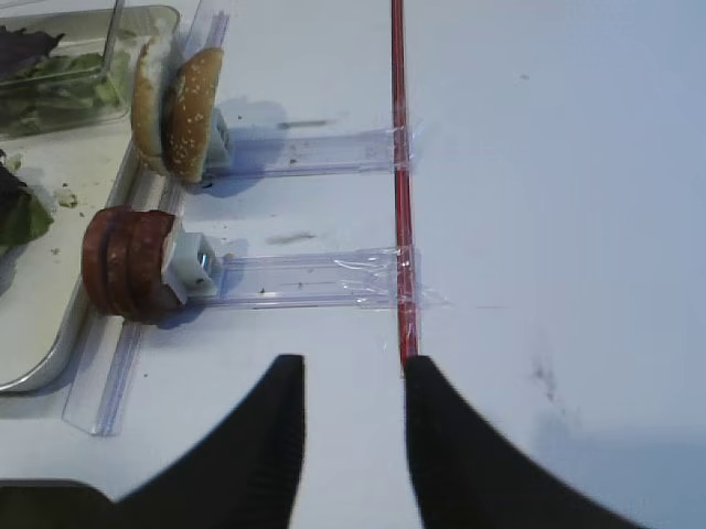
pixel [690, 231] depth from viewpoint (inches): 13.0
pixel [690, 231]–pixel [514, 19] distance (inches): 9.7
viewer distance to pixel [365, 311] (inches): 12.6
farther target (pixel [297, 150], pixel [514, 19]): pixel [514, 19]
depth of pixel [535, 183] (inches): 14.3
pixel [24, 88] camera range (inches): 16.0
